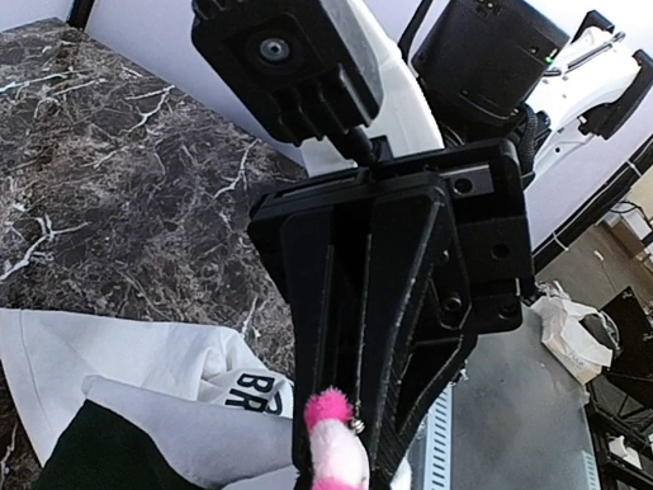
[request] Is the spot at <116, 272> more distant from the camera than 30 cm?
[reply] yes
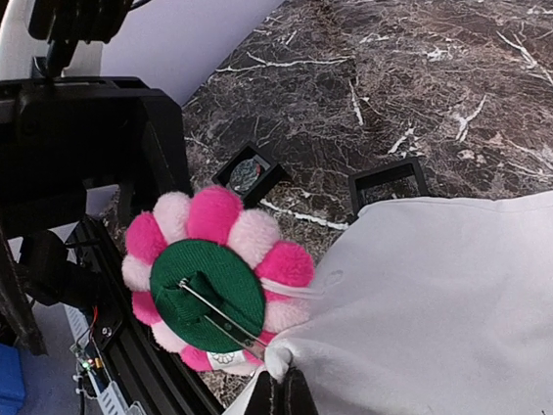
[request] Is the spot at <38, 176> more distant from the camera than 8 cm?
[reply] yes
